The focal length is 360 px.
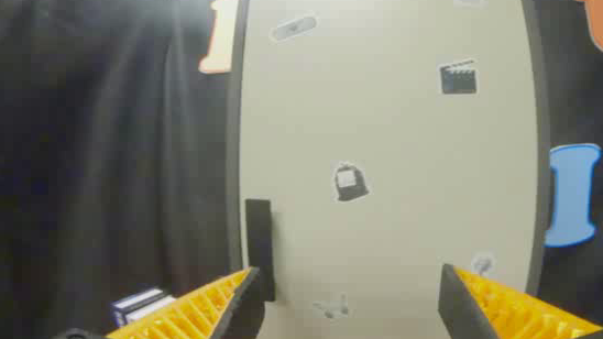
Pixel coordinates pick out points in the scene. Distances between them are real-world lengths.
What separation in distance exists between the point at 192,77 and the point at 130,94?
228 mm

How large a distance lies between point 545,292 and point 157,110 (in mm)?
1285

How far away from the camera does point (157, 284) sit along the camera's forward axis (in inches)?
39.82

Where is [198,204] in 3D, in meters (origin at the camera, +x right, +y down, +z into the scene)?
(-0.322, 0.128, 1.094)

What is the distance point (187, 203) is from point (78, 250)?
402 mm

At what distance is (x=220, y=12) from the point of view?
1.063m

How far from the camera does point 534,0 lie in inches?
28.73

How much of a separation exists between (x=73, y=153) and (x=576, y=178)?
50.82 inches

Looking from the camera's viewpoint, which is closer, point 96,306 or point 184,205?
point 96,306

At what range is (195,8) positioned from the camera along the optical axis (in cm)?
110.2

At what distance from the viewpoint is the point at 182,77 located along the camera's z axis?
1.083 metres

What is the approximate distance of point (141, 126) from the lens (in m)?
0.978

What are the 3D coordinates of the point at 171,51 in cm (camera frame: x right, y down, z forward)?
(-43.3, -41.7, 105.2)

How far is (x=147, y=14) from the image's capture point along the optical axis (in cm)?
93.4

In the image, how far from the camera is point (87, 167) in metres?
0.835

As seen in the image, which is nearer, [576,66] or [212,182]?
[576,66]

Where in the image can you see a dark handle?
(260, 245)

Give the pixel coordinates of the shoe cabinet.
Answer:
[391, 182]
